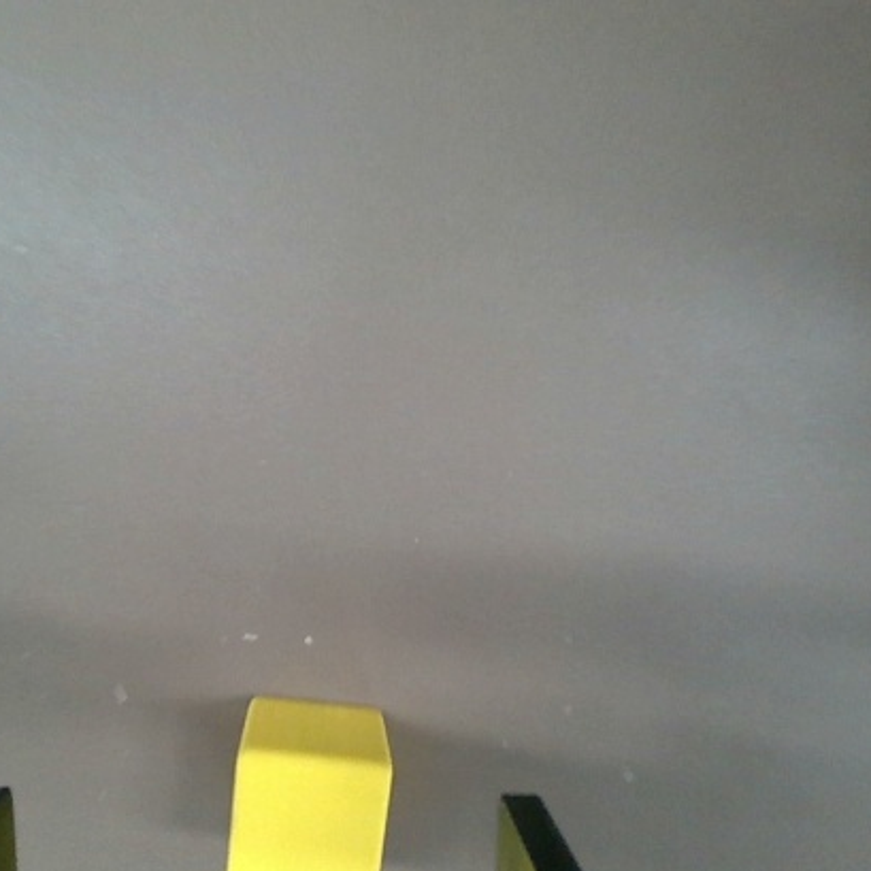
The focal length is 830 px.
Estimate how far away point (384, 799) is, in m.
0.265
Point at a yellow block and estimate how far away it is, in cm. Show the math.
Location: (316, 767)
Endpoints: (236, 795), (386, 810)
Size in the image = √((386 − 236)² + (810 − 795)²) = 151 px
True size ≈ 4.9 cm
Distance = focal length × true size ÷ size in the image = 830 × 4.9 ÷ 151 = 26.9 cm
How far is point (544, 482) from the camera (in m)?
0.292
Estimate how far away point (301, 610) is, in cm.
30.2
